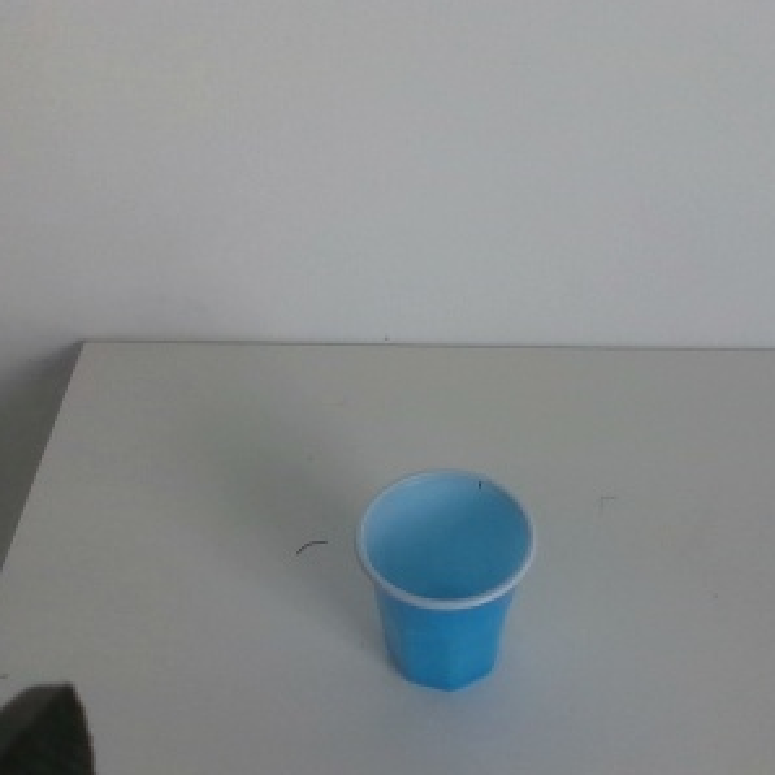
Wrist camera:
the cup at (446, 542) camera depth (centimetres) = 51
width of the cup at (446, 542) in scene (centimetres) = 6
